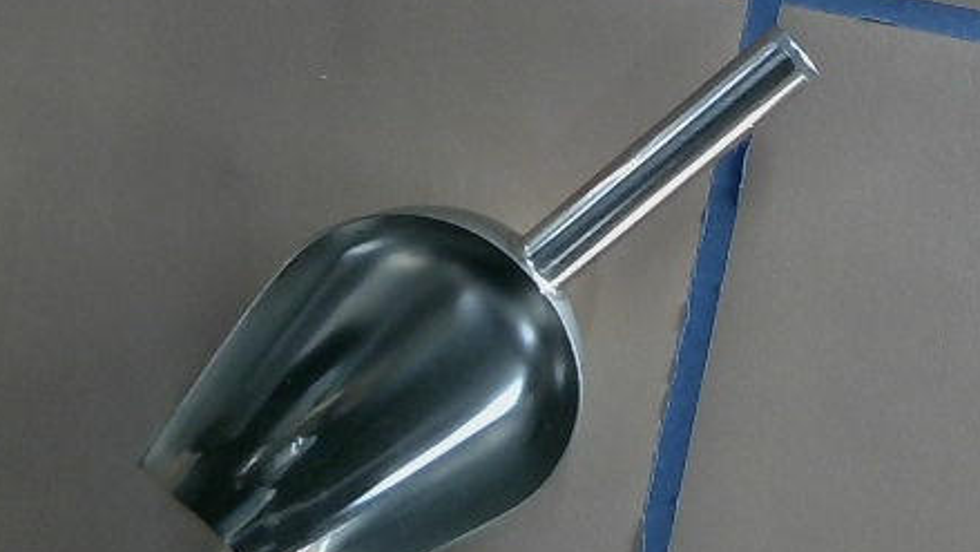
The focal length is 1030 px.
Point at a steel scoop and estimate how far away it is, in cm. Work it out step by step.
Location: (389, 398)
Opposite edges: (231, 546), (777, 31)
Span in the image = sqrt((777 - 231)^2 + (546 - 31)^2) = 751 px
True span ≈ 22.9 cm
Depth = focal length * true span / span in the image = 1030 * 22.9 / 751 = 31.4 cm
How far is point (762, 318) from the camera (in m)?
0.335
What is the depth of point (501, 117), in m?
0.331
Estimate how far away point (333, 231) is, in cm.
29.1
